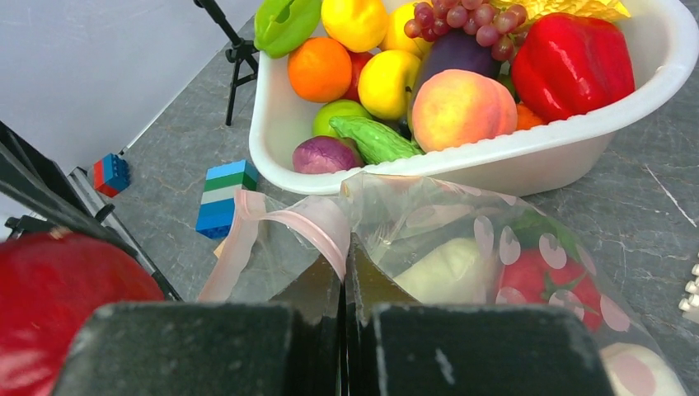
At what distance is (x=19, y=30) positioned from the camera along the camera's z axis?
1.779ft

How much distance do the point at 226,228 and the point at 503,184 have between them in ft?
1.06

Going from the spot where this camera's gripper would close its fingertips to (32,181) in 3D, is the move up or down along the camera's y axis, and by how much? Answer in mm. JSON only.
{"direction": "up", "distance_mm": 23}

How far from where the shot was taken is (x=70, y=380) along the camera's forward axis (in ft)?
0.10

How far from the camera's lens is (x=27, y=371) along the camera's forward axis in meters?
0.09

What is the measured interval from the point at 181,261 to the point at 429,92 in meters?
0.40

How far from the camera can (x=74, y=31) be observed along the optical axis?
58.9 cm

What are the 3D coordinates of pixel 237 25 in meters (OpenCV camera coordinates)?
(-0.243, -0.383, 0.784)

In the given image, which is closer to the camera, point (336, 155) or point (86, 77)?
point (336, 155)

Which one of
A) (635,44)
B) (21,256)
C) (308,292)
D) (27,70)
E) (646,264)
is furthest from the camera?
(27,70)

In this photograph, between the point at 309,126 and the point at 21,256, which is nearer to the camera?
the point at 21,256

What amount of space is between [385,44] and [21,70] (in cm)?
58.7

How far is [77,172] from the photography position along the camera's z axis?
673 millimetres

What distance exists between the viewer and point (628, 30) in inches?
10.83

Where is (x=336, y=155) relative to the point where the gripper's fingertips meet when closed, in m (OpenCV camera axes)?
(-0.008, -0.055, 0.163)

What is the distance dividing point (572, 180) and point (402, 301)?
13.01 inches

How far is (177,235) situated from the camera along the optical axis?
1.678 feet

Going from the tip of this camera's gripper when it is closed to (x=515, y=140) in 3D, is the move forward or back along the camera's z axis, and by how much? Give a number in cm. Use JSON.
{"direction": "forward", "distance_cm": 8.6}

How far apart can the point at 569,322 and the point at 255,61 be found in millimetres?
620

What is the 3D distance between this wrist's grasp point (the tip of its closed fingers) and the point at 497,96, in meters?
0.18

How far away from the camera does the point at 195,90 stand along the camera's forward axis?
0.66 m

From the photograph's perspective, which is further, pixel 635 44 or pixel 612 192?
pixel 612 192

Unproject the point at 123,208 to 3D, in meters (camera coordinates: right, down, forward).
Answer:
(-0.369, 0.015, 0.581)

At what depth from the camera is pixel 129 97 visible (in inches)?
27.43

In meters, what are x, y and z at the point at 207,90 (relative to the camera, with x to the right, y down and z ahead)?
(-0.257, -0.200, 0.650)

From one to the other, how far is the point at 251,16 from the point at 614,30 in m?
0.67

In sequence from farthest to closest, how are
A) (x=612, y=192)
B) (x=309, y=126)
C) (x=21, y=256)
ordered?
1. (x=309, y=126)
2. (x=612, y=192)
3. (x=21, y=256)
